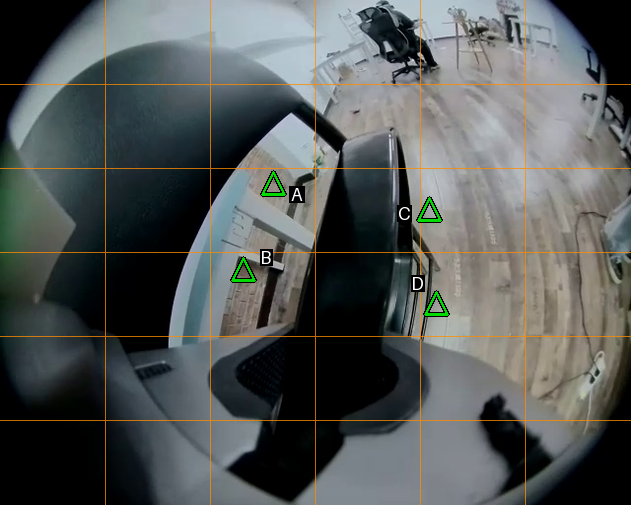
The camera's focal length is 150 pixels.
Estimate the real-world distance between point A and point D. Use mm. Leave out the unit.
1477
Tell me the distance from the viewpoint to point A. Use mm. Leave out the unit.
1275
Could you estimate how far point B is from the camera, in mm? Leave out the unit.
1027
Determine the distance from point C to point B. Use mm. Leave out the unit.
1275
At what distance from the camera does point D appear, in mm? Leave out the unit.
555
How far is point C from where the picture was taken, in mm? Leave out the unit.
700
